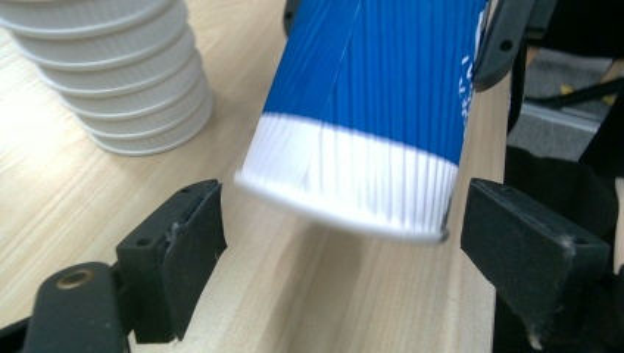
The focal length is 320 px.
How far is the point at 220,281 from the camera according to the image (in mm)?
149

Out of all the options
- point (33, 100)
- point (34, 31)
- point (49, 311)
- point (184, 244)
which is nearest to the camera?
point (49, 311)

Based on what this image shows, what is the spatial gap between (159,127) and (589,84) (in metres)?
1.609

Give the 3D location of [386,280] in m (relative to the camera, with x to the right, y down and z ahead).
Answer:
(0.035, 0.050, 0.153)

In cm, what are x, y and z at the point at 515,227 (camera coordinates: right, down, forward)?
(4.1, 1.0, 6.5)

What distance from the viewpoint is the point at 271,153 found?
0.282 feet

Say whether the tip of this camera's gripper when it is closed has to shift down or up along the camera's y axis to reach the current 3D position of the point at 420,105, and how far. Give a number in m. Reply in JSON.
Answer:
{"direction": "up", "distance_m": 0.025}

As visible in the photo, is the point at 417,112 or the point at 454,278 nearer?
the point at 417,112

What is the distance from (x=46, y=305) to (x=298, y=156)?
0.185 ft

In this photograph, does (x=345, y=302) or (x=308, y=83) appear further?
(x=345, y=302)

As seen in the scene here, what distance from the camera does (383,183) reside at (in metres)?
0.079

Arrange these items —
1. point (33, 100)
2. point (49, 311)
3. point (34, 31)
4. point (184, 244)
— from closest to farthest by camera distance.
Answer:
point (49, 311)
point (184, 244)
point (34, 31)
point (33, 100)

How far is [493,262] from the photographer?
72 mm

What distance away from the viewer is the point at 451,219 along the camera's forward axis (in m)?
0.173

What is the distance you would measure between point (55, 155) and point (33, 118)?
0.040m

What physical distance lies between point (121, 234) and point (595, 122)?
4.752 feet

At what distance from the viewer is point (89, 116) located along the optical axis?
0.164 m

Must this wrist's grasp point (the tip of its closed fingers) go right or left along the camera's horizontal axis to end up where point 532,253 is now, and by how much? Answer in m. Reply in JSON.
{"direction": "right", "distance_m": 0.032}

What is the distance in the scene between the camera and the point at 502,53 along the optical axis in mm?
90

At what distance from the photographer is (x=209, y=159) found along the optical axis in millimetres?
189

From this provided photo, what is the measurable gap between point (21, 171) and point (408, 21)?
217 mm

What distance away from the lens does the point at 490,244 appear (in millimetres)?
73

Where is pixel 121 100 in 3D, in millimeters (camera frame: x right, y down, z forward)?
(-94, -38, 157)

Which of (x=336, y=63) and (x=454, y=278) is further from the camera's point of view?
(x=454, y=278)

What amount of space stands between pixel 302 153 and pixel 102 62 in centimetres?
11.5

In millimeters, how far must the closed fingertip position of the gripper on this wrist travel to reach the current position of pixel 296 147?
38

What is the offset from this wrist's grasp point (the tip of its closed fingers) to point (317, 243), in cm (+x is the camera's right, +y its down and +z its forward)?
(-0.7, 2.6, 4.8)
